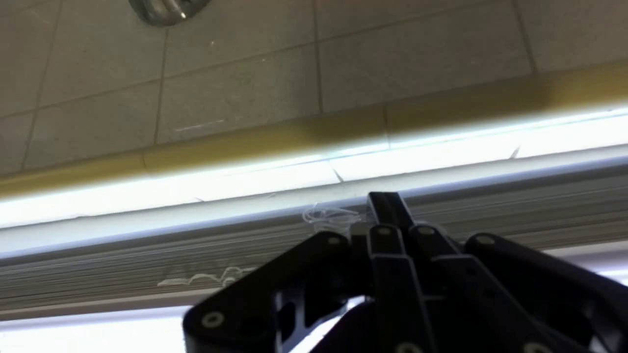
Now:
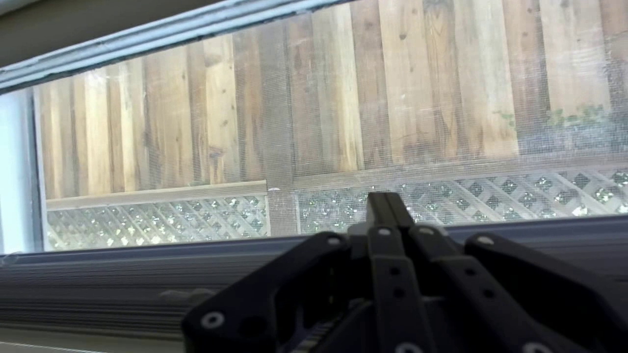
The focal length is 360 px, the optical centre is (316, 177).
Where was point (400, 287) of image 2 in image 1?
on the gripper
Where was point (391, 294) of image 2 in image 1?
on the gripper
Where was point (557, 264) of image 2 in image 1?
on the gripper
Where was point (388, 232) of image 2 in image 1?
on the gripper
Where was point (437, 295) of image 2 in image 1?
on the gripper
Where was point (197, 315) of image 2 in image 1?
on the gripper
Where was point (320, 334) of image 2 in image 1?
on the gripper
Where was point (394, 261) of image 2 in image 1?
on the gripper
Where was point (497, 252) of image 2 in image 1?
on the gripper
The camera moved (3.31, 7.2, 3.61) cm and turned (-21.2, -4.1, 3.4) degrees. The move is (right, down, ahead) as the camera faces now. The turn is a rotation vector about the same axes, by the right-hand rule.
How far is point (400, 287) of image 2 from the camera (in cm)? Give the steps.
Match in image 1: it moves with the camera, so can't triangulate
Depth ≈ 9.1 cm
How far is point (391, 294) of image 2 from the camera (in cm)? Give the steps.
Match in image 1: it moves with the camera, so can't triangulate
Depth ≈ 8.8 cm
